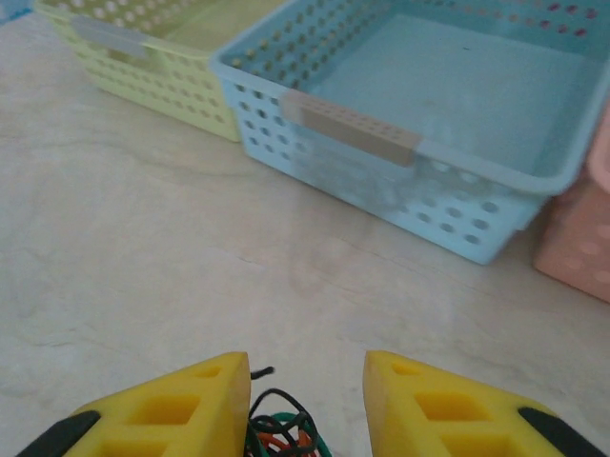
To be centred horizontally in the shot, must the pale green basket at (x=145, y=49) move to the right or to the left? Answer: Right
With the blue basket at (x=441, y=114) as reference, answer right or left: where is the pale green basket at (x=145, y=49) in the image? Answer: Left
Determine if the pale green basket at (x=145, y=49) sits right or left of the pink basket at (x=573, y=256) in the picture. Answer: Left
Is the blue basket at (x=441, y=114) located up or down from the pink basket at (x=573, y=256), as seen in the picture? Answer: Up
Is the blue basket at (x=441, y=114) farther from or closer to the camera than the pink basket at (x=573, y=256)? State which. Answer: Farther
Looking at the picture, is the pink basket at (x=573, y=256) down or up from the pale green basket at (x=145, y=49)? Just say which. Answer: Down
